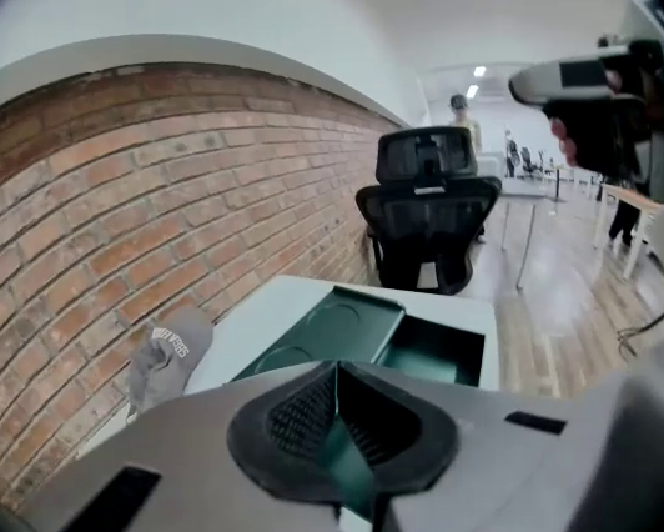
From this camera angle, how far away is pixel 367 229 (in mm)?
1191

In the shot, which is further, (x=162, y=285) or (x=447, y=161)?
(x=447, y=161)

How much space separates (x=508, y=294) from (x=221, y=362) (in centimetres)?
182.3

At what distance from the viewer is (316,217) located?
81.3cm

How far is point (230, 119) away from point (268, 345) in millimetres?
633

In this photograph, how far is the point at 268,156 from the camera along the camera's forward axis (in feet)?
1.896

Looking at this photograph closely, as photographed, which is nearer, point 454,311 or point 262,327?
point 454,311

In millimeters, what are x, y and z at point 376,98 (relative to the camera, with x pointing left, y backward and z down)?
(-295, -1014, -1142)

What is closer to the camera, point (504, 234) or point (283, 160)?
point (283, 160)

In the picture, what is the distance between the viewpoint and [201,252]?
1.408ft

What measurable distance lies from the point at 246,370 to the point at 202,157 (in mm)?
511

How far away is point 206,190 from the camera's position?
424 millimetres

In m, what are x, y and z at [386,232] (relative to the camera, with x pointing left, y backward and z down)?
(-0.229, -0.770, -0.140)

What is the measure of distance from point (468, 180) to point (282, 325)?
67.7 centimetres

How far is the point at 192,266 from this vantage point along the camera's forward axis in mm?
411

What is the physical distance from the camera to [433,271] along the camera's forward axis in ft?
2.795

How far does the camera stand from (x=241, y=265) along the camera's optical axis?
20.93 inches

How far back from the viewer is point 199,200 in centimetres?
41.1

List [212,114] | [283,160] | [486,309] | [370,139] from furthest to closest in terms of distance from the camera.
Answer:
[370,139] → [283,160] → [212,114] → [486,309]

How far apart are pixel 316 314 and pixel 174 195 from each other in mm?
432

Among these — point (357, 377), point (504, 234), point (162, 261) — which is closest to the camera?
point (357, 377)

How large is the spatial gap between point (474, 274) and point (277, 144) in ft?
5.943

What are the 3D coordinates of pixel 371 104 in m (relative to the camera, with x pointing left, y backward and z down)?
(-0.264, -1.044, -1.108)
